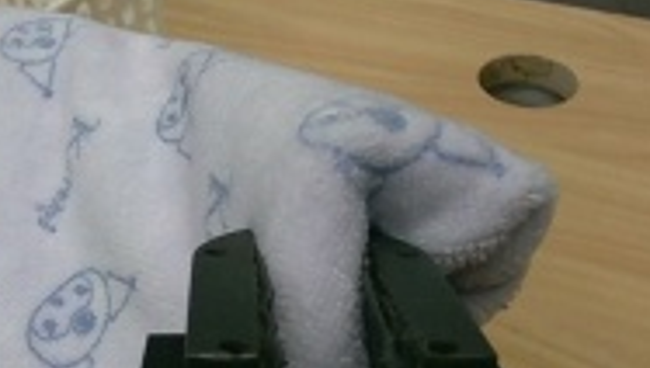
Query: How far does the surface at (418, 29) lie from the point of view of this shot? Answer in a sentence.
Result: From the lens, the surface at (418, 29) is about 45.0 cm away.
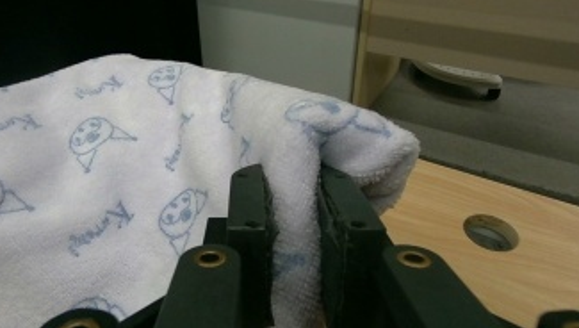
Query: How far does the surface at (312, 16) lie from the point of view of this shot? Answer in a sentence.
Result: From the lens, the surface at (312, 16) is about 141.5 cm away.
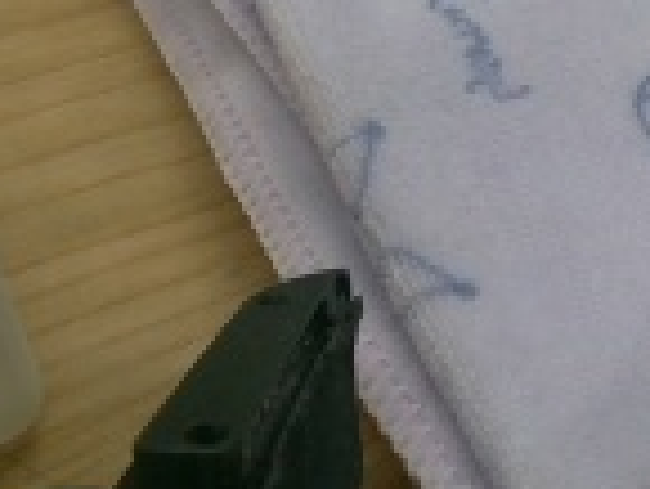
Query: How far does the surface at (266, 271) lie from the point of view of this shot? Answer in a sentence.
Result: From the lens, the surface at (266, 271) is about 14.6 cm away.
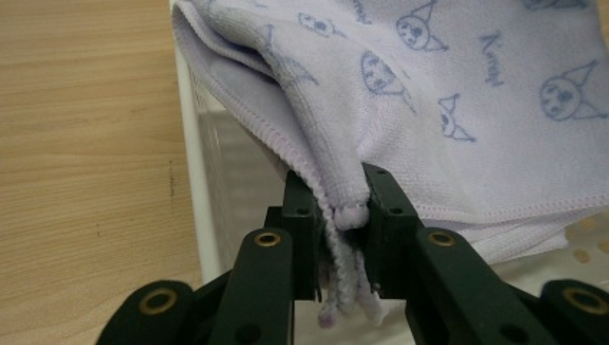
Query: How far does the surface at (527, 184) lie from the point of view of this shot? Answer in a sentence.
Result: From the lens, the surface at (527, 184) is about 14.0 cm away.
